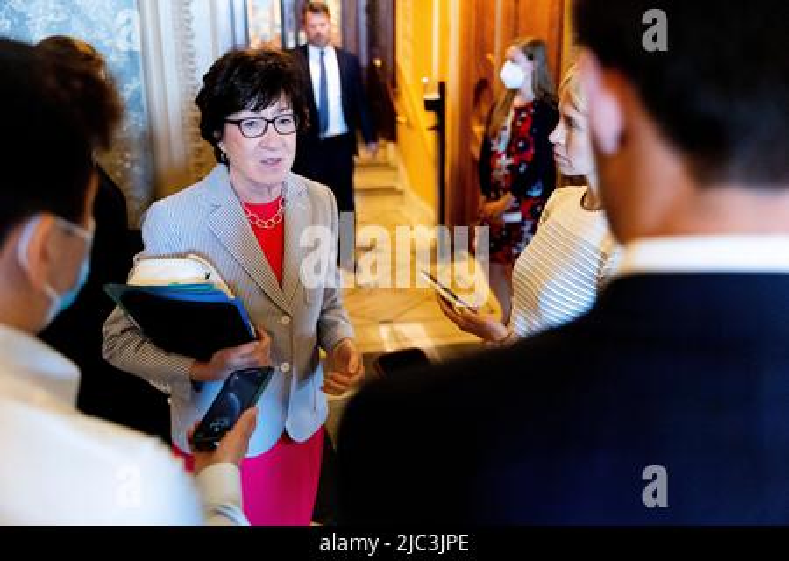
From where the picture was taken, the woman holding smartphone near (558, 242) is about 2.18 m away.
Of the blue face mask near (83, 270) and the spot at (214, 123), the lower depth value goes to the blue face mask near (83, 270).
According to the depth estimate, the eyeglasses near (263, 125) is 2.22 m from the camera.
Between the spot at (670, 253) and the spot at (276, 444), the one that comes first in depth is the spot at (670, 253).
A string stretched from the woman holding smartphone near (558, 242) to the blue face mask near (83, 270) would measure 1.02 m.
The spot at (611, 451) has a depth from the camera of 1.32 m.
